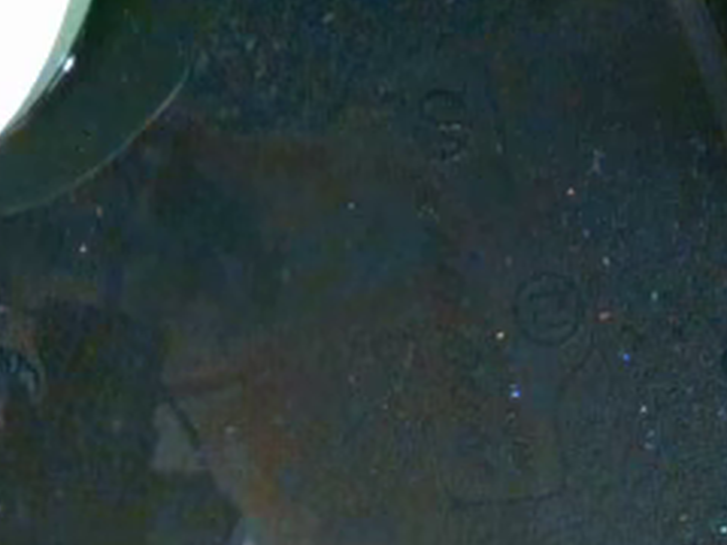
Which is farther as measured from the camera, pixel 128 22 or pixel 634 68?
pixel 128 22

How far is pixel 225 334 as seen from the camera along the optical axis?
0.220 metres

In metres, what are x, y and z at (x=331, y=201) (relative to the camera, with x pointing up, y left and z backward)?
(0.014, 0.005, -0.203)

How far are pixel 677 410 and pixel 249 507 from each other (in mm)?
98

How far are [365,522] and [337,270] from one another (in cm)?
5.1

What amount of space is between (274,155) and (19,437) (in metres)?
0.101

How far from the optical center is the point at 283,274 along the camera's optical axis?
210 mm

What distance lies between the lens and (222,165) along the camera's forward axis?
21.7 centimetres

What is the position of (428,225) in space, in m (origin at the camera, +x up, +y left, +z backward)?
(0.009, -0.013, -0.191)

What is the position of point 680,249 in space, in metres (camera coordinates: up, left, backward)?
(0.004, -0.055, -0.165)

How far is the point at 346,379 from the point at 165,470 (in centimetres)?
5.4

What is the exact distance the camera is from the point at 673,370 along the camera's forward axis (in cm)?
16.6

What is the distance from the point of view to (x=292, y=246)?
8.21 inches

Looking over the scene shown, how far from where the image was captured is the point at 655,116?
0.545 ft

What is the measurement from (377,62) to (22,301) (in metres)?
0.110

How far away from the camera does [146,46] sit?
226 millimetres

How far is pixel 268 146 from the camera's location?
21.0 cm

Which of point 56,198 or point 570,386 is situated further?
point 56,198

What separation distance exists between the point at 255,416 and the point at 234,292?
0.027m

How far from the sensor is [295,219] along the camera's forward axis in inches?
8.17
